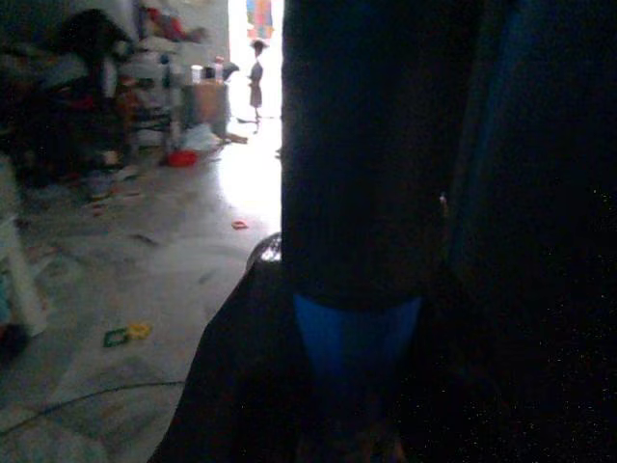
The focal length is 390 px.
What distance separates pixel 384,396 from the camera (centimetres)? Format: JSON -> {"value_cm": 6.6}
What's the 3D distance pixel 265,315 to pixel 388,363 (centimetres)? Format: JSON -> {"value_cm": 2.1}
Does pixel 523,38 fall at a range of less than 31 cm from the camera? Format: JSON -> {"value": false}
